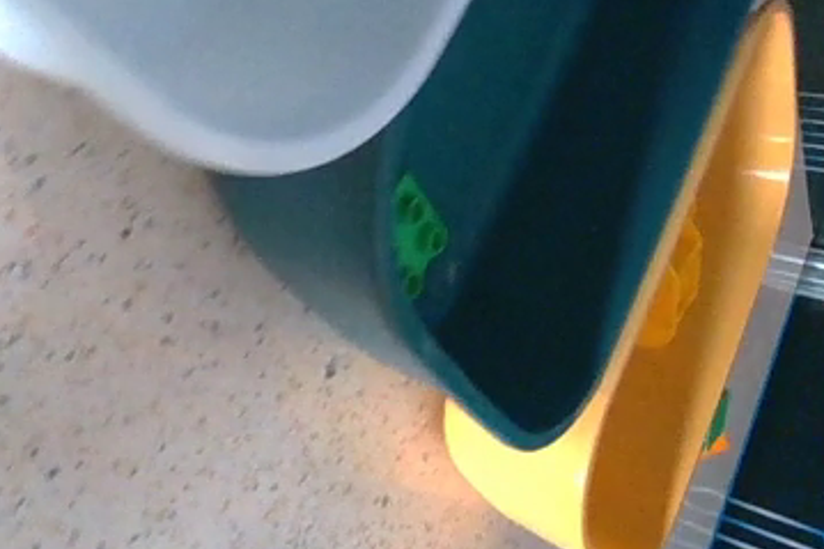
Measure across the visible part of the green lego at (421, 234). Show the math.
True size ≈ 3.2 cm
Opposite edges: (421, 189), (421, 292)
Size in pixels = 292 - 189 = 103 px
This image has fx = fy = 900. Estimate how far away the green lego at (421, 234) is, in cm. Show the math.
Depth = focal length × true size / size in pixels = 900 × 3.2 / 103 = 28.0 cm
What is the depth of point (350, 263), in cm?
18.0
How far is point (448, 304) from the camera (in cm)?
31.4
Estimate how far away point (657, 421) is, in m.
0.421
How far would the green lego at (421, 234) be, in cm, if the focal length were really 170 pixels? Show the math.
Depth = focal length × true size / size in pixels = 170 × 3.2 / 103 = 5.3 cm
